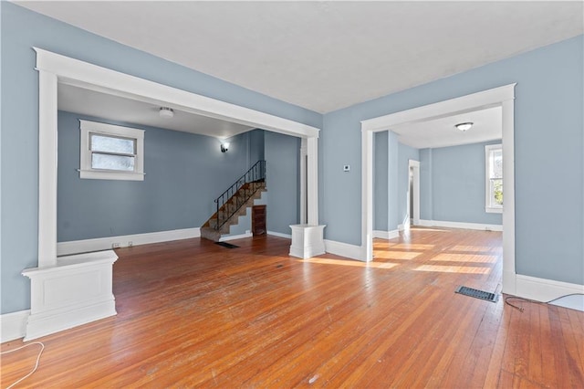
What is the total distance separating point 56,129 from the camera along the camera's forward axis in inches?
88.3

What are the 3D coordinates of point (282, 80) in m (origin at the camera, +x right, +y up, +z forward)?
(-0.13, 1.59, 3.50)

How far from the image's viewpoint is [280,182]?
7039 millimetres

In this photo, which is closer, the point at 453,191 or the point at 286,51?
the point at 286,51

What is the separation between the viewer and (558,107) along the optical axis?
8.61ft

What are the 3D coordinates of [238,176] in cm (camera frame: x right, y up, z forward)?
(-165, 55, 773)

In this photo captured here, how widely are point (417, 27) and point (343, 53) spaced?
0.76 meters

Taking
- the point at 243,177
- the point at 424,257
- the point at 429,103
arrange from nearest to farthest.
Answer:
1. the point at 429,103
2. the point at 424,257
3. the point at 243,177

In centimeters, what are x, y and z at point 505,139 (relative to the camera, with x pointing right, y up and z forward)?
(252, 65, 293)

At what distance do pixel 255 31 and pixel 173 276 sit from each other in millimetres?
3280

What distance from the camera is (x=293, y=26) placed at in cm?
236

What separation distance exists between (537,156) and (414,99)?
162 cm

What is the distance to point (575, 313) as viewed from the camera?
2.44 m

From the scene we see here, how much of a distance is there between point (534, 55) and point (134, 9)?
13.4ft

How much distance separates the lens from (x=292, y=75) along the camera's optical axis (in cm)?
334

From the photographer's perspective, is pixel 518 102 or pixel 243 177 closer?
pixel 518 102

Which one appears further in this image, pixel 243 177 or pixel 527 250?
pixel 243 177

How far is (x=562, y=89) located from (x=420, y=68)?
4.63 ft

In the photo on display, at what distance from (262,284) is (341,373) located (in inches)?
68.9

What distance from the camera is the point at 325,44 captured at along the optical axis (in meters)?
2.65

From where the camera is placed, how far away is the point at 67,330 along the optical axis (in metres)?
2.17

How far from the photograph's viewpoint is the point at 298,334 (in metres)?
2.09

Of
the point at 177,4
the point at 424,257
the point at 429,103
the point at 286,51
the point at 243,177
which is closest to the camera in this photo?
the point at 177,4
